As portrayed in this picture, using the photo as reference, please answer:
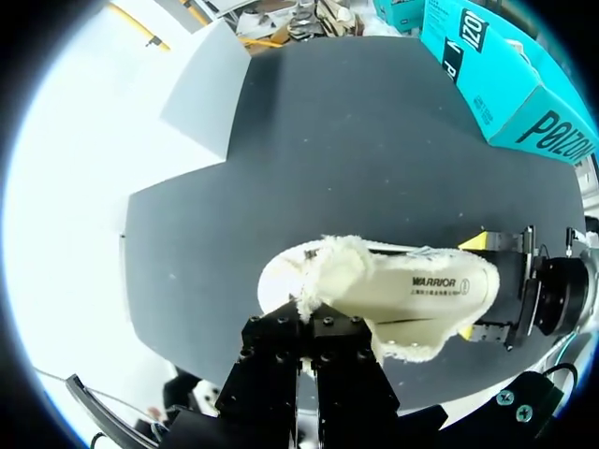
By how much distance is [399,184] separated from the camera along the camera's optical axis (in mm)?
213

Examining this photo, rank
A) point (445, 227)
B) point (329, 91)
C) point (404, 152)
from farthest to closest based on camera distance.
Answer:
1. point (329, 91)
2. point (404, 152)
3. point (445, 227)

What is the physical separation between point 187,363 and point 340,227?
1.265ft

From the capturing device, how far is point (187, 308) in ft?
0.911

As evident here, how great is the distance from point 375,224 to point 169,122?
0.875ft

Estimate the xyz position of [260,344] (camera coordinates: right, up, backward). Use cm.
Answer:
(-1.8, -4.6, -6.8)

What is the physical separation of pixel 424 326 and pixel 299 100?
33.8cm

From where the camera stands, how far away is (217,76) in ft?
0.726

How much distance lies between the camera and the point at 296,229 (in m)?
0.240

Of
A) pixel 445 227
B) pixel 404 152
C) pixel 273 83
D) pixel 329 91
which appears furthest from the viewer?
pixel 273 83

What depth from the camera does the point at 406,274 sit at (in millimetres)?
163

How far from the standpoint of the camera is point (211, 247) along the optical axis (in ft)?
0.894

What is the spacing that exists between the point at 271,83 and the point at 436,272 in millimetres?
377

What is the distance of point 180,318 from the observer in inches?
11.09

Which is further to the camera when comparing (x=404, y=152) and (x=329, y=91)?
(x=329, y=91)

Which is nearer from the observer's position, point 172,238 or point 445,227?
point 445,227

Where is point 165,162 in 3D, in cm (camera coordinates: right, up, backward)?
(-22.4, 10.8, -24.6)

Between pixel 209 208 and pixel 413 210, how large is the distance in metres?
0.285

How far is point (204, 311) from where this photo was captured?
267mm

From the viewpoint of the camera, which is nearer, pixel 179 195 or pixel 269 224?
pixel 269 224

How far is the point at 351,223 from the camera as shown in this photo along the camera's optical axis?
224mm

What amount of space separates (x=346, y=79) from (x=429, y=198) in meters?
0.221

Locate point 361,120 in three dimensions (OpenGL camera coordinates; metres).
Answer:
(0.077, 0.149, -0.232)
